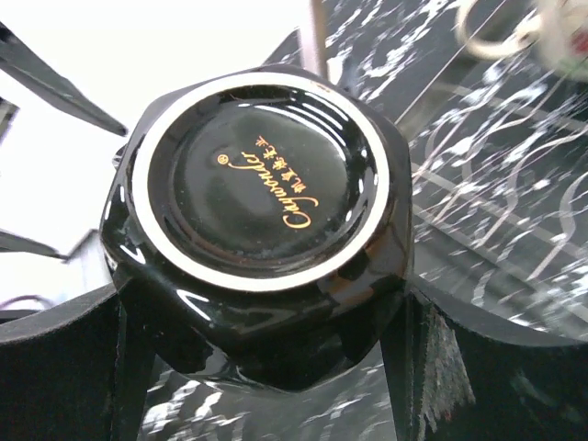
| estimated depth of the black cup @ (262, 198) | 9 cm. |
| lens-to-spot at (39, 294) distance | 71 cm. |
| measured depth of the spot at (33, 417) | 7 cm. |
| measured depth of the spot at (391, 223) | 9 cm. |
| true distance the spot at (39, 294) to the black cup @ (262, 198) | 81 cm. |
| Euclidean the spot at (203, 302)–the spot at (6, 123) | 27 cm. |
| the spot at (6, 123) depth value | 26 cm. |
| camera range to the spot at (203, 302) | 8 cm. |
